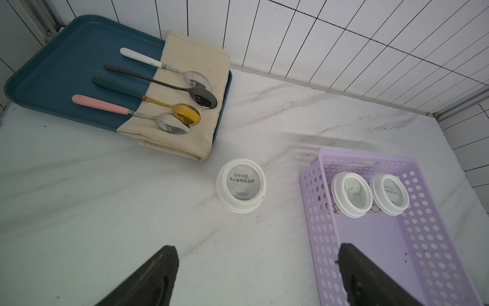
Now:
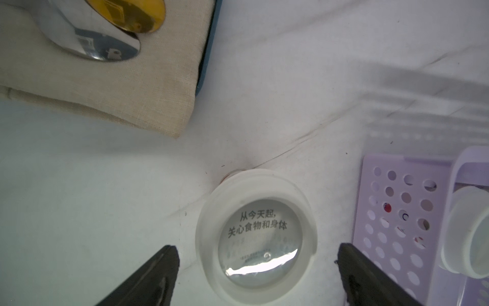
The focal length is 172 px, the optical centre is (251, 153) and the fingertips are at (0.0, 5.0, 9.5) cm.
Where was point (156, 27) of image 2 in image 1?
[196, 123]
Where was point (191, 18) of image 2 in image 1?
[209, 120]
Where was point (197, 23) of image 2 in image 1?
[212, 121]
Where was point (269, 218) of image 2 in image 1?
[246, 178]
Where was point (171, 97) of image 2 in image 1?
[203, 144]
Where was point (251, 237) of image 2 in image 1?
[239, 185]
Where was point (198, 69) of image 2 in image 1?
[212, 135]
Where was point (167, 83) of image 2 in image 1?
[201, 139]
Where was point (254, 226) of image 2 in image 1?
[240, 180]
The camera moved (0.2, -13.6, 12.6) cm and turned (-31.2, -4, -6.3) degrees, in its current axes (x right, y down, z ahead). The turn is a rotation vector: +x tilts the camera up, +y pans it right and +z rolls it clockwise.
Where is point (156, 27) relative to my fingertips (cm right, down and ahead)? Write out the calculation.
Match in image 1: (196, 123)
Lens distortion: small
Corrected for the turn = (196, 123) rotated by (31.2, 4, 6.3) degrees = (205, -3)
Disparity in x = 205 − 156 = 49 px
Pixels from centre = 205 − 251 = -46 px
Depth = (focal length × move right − pixels from centre × move ahead) ÷ disparity = (172 × 0.2 − (-46) × 12.6) ÷ 49 = (34.4 − (-579.6)) ÷ 49 = 614 ÷ 49 = 12.5 cm
Right of the camera ≈ -7.0 cm
Down from the camera ≈ -8.6 cm
Offset = (right, down, depth) − fingertips = (-7.0, -8.6, 12.5) − (0.0, 5.0, 9.5) = (-7.0, -13.6, 3.0) cm
Between the fingers? no
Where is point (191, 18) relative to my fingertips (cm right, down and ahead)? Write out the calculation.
Match in image 1: (209, 120)
Lens distortion: small
Corrected for the turn = (209, 120) rotated by (31.2, 4, 6.3) degrees = (222, -6)
Disparity in x = 222 − 191 = 31 px
Pixels from centre = 222 − 251 = -29 px
Depth = (focal length × move right − pixels from centre × move ahead) ÷ disparity = (172 × 0.2 − (-29) × 12.6) ÷ 31 = (34.4 − (-365.4)) ÷ 31 = 399.8 ÷ 31 = 12.9 cm
Right of the camera ≈ -4.6 cm
Down from the camera ≈ -9.5 cm
Offset = (right, down, depth) − fingertips = (-4.6, -9.5, 12.9) − (0.0, 5.0, 9.5) = (-4.6, -14.5, 3.4) cm
Between the fingers? no
